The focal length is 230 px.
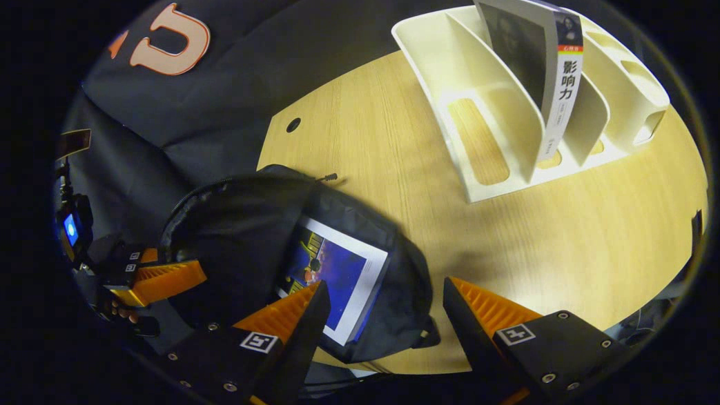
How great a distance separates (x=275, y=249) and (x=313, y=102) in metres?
0.515

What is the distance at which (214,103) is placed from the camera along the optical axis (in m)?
0.563

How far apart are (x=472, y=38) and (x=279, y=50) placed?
485 millimetres

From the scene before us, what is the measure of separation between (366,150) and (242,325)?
0.357m

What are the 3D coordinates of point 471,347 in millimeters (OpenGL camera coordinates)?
(51, -80, -76)

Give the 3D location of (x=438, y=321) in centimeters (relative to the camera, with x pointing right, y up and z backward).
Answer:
(8.9, -16.2, -22.0)

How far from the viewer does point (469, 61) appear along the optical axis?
0.240 metres

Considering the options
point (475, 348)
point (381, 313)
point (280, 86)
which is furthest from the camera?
point (280, 86)

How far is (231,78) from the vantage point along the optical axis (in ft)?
1.591

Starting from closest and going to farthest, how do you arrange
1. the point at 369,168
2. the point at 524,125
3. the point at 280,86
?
the point at 524,125
the point at 369,168
the point at 280,86

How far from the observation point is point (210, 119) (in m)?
0.634

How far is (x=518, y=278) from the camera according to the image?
0.187 m

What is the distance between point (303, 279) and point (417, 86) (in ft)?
1.447

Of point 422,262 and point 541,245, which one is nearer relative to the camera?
point 541,245

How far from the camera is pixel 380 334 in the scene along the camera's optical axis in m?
0.237

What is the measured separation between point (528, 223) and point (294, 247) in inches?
12.67

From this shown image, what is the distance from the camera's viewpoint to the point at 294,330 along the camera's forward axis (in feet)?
0.286

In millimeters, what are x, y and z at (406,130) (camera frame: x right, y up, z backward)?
(78, 139, -353)

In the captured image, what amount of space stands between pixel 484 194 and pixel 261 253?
0.276 m

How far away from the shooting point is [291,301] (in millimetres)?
118

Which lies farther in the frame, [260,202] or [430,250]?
[430,250]

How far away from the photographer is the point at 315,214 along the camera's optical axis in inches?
12.88

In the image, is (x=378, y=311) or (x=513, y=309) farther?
(x=378, y=311)
